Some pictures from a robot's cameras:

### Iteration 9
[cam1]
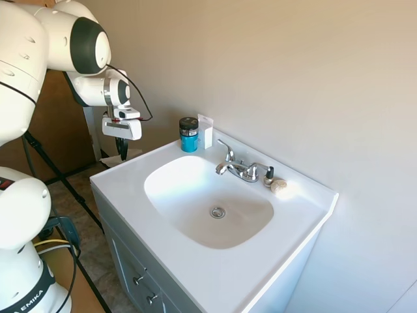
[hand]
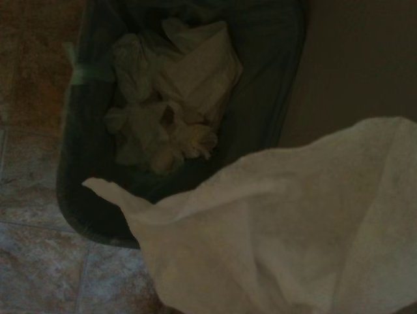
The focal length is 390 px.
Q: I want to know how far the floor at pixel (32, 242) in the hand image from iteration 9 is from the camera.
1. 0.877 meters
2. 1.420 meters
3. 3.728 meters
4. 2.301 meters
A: 1
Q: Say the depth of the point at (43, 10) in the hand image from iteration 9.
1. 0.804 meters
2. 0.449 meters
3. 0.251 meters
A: 1

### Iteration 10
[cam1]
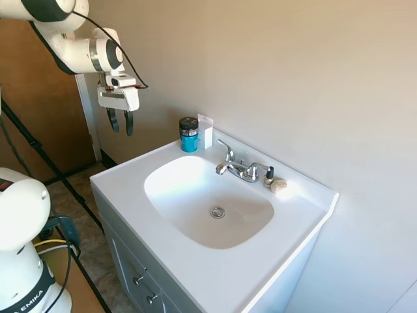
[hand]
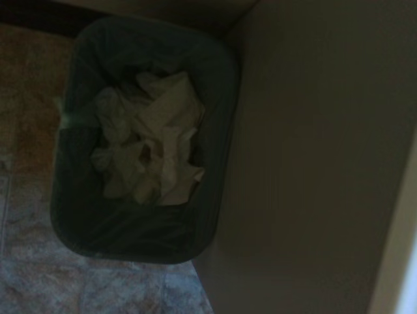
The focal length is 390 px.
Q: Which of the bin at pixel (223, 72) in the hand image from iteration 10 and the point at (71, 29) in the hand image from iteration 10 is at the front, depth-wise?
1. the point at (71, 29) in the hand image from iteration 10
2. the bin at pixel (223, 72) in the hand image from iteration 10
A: 2
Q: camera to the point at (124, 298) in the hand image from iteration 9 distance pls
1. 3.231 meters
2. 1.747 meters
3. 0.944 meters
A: 3
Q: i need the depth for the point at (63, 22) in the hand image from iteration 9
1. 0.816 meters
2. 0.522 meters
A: 1
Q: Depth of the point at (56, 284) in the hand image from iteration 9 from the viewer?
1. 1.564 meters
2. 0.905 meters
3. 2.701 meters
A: 2
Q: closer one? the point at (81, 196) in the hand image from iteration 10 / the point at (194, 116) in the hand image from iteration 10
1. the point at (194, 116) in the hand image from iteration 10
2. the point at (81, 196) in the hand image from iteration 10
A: 2
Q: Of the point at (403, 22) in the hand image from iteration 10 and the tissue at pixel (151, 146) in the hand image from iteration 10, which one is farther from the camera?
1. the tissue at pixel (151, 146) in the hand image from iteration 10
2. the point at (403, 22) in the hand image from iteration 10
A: 1
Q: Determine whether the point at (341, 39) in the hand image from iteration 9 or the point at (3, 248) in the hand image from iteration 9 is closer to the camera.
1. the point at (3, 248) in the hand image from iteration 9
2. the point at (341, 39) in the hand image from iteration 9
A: 2
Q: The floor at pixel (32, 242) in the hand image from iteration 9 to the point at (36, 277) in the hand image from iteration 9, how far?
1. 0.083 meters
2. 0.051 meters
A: 1
